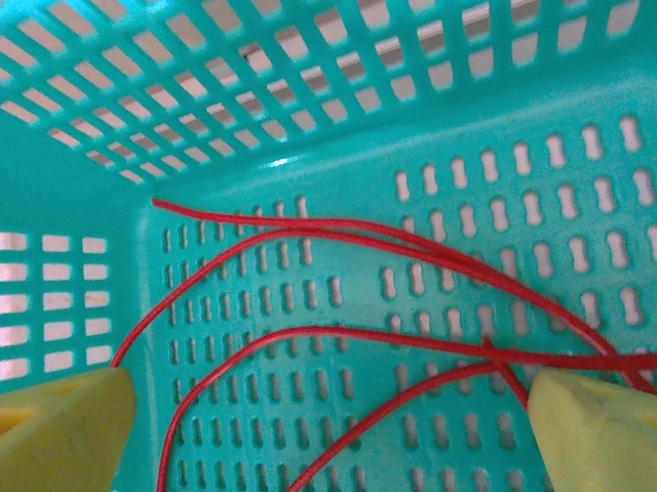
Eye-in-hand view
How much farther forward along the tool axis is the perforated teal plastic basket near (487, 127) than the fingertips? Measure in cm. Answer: 5.5 cm
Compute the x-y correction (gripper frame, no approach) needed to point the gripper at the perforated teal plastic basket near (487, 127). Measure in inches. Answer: 1.8 in to the right, then 2.0 in up
